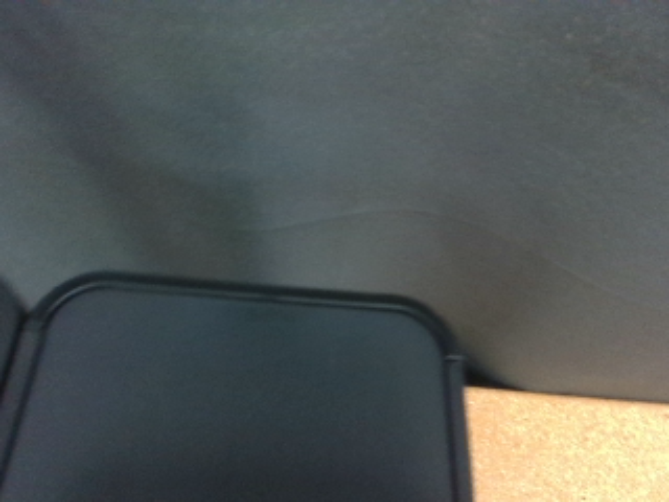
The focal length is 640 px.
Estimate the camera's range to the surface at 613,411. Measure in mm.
511
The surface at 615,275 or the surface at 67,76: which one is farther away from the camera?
surface at 615,275
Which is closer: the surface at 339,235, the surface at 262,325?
surface at 262,325
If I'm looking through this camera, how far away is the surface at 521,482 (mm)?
473
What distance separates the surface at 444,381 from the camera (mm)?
179
